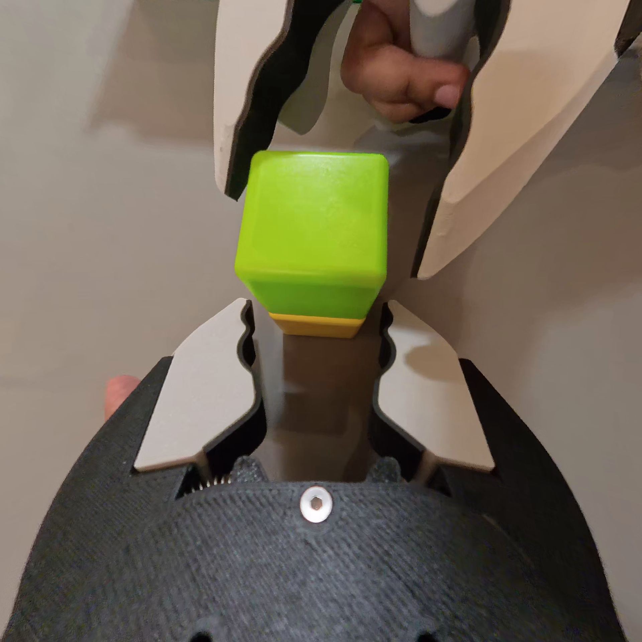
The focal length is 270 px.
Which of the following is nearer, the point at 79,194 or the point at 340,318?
the point at 340,318

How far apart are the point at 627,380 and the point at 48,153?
0.381 m

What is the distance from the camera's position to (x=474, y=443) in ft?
0.212

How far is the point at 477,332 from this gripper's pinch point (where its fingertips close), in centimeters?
9.0

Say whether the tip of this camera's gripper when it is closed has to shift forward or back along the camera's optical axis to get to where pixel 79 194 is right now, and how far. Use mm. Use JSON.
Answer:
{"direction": "forward", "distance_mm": 34}

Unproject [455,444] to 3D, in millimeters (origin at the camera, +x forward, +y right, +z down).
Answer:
(64, 32, 29)

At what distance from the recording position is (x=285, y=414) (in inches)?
5.62

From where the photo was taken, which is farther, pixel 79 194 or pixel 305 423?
pixel 79 194

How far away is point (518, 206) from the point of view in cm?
16.6

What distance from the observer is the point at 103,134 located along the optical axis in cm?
18.9

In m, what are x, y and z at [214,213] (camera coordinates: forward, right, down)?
(0.172, -0.068, -0.068)

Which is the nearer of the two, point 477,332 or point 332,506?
point 332,506

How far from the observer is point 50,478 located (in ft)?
0.454

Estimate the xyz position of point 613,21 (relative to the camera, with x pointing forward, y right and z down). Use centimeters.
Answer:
(5.2, 5.7, -5.8)

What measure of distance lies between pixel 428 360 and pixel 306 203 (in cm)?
6.2

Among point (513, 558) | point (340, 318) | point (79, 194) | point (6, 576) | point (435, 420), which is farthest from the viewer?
point (79, 194)

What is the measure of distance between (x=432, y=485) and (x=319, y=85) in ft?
0.479

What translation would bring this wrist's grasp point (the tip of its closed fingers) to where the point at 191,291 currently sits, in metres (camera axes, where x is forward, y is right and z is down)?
(0.016, -0.076, -0.008)

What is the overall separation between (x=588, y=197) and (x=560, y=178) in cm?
2.0

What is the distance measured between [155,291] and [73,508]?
0.131 m

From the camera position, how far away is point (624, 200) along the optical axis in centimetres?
16.5

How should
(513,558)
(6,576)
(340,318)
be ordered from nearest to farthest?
(513,558)
(340,318)
(6,576)

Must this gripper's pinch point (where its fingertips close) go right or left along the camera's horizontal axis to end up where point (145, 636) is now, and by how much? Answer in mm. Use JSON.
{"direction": "left", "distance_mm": 22}

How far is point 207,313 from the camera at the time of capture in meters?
0.157

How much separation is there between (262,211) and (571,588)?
97mm

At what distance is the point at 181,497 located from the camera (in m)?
0.055

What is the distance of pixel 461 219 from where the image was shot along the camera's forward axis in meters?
0.066
